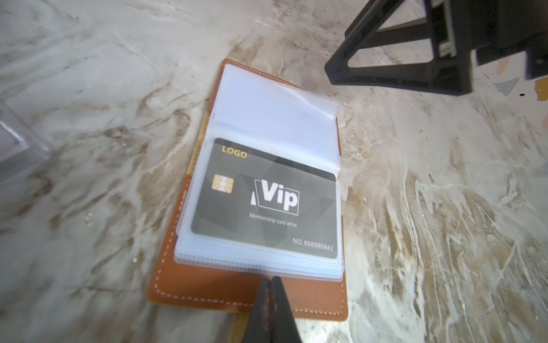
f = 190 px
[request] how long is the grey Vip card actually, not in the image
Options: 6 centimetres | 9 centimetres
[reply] 9 centimetres
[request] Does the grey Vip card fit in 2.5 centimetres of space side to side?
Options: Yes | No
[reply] No
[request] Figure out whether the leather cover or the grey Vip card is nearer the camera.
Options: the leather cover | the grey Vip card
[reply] the leather cover
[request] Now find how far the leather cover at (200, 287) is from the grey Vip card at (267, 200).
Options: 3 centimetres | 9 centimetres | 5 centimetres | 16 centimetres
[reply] 5 centimetres
